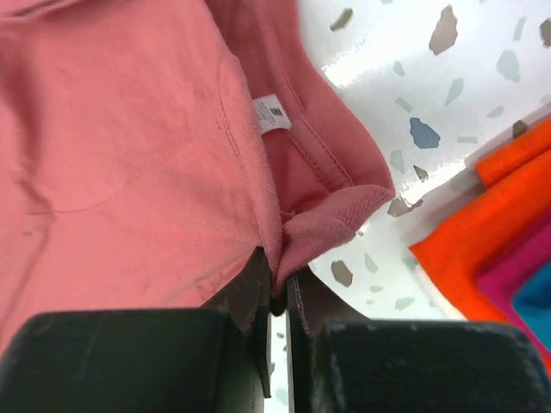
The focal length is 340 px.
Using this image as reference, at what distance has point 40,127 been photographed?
0.241 metres

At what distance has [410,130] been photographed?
0.194m

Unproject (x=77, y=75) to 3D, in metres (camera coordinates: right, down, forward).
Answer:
(-0.137, -0.091, 0.224)

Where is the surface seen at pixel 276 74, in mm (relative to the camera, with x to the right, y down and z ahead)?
(-3, -78, 192)

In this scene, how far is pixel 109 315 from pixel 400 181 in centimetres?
19.4

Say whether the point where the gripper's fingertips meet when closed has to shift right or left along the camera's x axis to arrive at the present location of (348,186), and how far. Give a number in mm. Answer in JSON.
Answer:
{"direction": "right", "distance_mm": 38}

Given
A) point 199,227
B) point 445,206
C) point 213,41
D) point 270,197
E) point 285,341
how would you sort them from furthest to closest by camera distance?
point 285,341 > point 199,227 > point 445,206 > point 213,41 > point 270,197

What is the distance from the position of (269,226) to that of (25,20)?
0.712 ft

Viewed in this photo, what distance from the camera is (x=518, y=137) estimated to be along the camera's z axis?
0.183 meters

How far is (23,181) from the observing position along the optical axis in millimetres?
251

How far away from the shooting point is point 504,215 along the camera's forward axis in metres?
0.168

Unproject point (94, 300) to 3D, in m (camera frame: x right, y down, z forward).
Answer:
(-0.152, 0.072, 0.271)

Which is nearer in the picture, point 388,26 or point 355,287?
point 388,26

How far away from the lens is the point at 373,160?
18.5cm

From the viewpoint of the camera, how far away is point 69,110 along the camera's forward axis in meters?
0.233

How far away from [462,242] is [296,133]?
10.6 cm

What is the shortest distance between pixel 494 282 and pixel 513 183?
0.168 ft

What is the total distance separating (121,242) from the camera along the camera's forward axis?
0.251m

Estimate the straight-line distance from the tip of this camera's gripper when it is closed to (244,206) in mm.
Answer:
63

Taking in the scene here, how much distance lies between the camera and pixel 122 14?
0.203 metres

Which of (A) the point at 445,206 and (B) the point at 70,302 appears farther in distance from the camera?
(B) the point at 70,302

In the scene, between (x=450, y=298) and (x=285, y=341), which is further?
(x=285, y=341)

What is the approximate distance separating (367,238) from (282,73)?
11.4 centimetres

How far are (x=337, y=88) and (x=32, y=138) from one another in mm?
219

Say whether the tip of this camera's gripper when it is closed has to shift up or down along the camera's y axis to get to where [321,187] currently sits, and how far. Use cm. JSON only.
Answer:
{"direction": "up", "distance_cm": 3.2}

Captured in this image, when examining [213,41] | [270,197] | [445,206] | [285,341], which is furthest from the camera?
[285,341]

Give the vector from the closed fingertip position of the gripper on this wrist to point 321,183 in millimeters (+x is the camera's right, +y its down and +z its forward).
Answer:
(23, -34, 41)
